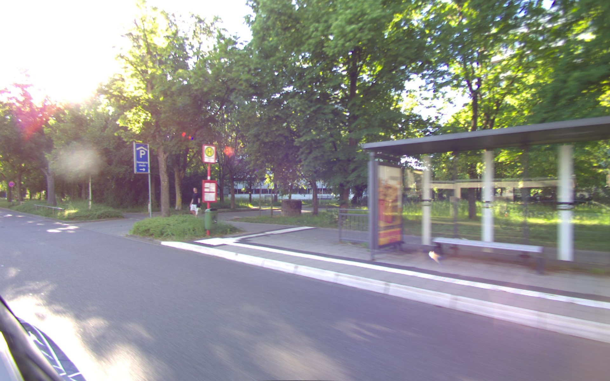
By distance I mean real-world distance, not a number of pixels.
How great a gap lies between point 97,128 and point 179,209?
24.5ft

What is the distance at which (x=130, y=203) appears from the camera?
29772 millimetres

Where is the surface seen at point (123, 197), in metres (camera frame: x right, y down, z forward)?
(-16.99, 0.78, 30.54)

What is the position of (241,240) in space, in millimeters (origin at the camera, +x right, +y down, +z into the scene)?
(-1863, 1584, 10116)

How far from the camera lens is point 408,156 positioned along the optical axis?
7.74 meters

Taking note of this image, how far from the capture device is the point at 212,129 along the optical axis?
14585 millimetres

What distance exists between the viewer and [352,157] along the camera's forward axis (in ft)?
45.1

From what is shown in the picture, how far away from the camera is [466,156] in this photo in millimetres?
11164

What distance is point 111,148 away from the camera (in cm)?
2352

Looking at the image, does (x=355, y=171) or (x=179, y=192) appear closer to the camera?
(x=355, y=171)

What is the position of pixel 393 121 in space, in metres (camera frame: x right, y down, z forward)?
(3.55, -2.54, 12.13)

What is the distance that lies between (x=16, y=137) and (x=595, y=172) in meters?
33.3

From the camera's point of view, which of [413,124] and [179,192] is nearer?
[413,124]

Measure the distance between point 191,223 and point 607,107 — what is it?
12.6 meters

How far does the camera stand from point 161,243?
10555 millimetres

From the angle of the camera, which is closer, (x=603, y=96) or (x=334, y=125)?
(x=603, y=96)

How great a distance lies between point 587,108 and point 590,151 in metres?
1.03

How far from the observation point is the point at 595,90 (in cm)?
766

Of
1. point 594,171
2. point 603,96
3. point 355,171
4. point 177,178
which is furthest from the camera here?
point 177,178

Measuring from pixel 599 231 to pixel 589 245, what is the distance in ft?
12.1

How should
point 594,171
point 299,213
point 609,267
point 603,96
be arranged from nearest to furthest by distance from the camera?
1. point 609,267
2. point 603,96
3. point 594,171
4. point 299,213

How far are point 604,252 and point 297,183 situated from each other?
41.0ft

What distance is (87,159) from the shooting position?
63.7 ft
